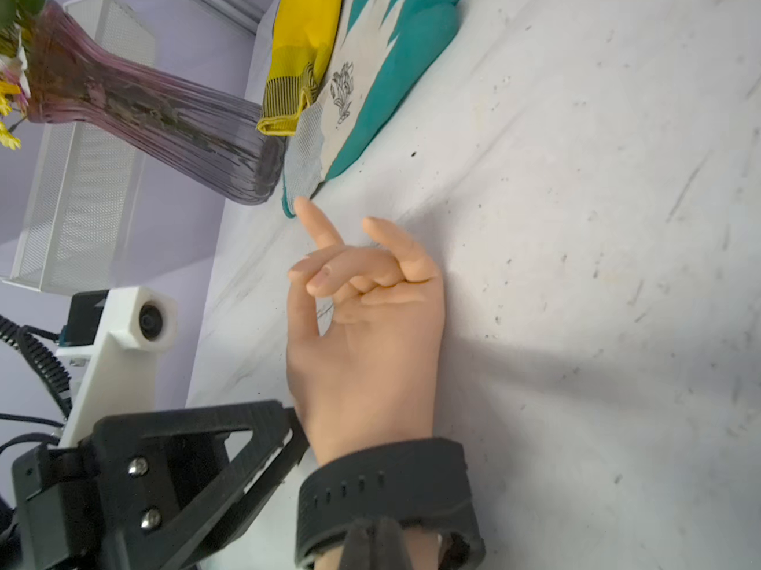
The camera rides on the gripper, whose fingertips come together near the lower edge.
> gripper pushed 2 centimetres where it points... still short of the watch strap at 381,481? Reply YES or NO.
YES
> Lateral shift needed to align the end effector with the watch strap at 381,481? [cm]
0.3 centimetres to the right
